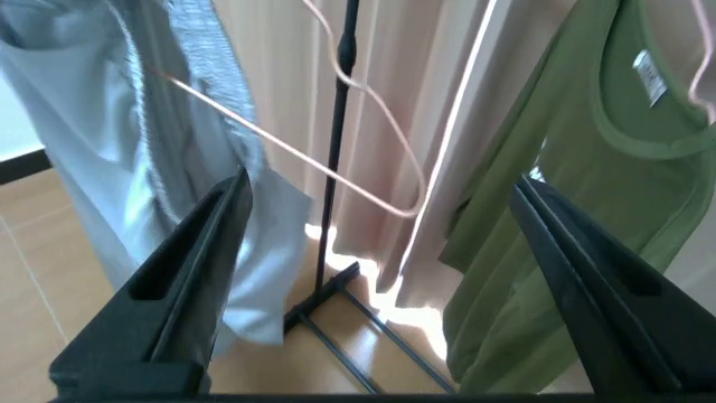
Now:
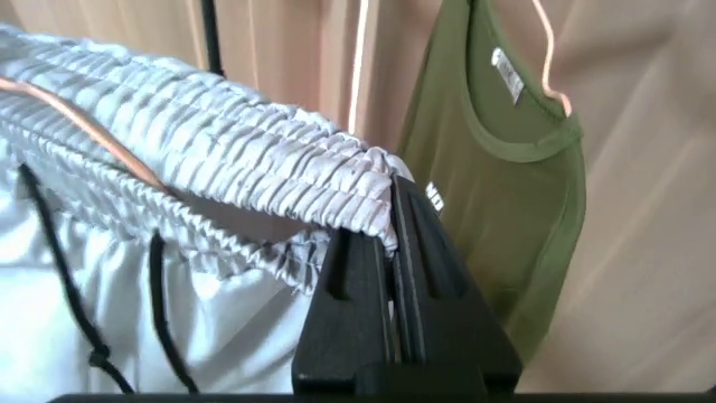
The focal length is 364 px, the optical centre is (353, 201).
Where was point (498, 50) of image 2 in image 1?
[643, 53]
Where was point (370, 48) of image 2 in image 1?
[496, 30]
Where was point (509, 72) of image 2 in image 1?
[651, 76]
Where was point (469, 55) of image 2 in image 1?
[607, 52]
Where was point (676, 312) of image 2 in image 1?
out of view
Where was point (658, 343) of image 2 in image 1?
out of view
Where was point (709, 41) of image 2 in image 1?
out of view
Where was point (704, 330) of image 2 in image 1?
out of view
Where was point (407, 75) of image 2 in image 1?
[527, 61]
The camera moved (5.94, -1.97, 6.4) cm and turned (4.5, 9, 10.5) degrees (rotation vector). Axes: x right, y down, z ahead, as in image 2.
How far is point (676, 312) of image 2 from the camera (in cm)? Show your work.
In image 1: out of view, so can't triangulate
Depth by eye ≈ 58.5 cm
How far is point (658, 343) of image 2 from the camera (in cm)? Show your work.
In image 1: out of view, so can't triangulate
Depth by eye ≈ 62.9 cm
